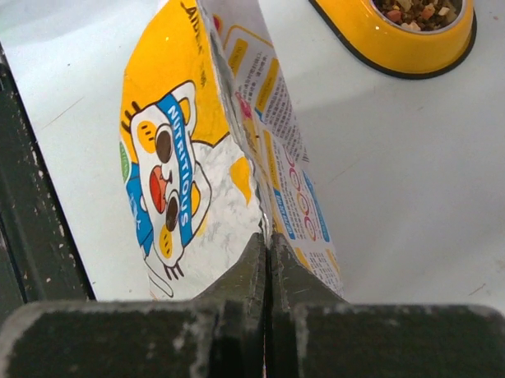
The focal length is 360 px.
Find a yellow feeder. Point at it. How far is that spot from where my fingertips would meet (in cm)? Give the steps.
Where the fingertips would meet: at (268, 240), depth ≈ 14.9 cm
Yellow feeder: at (414, 55), depth ≈ 47.5 cm
Forward = object depth - fingertip depth = 47.5 - 14.9 = 32.6 cm
Right of the fingertips ≈ 19.5 cm
Down from the fingertips ≈ -21.0 cm
Total distance = sqrt(forward^2 + right^2 + down^2) = sqrt(32.6^2 + 19.5^2 + (-21.0)^2) = 43.4 cm
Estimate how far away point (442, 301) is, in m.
0.403
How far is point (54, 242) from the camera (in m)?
0.400
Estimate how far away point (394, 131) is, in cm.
46.5
